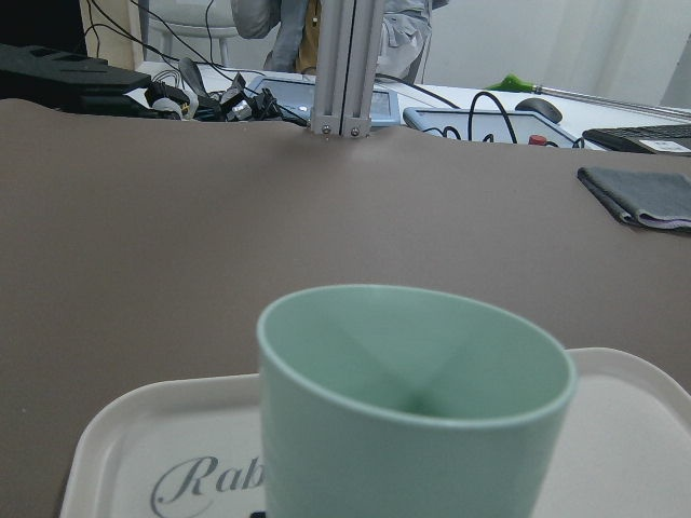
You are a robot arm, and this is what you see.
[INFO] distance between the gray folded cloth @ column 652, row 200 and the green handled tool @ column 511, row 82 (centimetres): 97.3
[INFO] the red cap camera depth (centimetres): 83.9
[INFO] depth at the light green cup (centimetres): 16.0
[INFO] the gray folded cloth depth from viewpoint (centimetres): 51.3
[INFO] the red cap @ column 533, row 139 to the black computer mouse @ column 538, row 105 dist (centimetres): 34.8
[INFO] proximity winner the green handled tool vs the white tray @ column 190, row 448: white tray
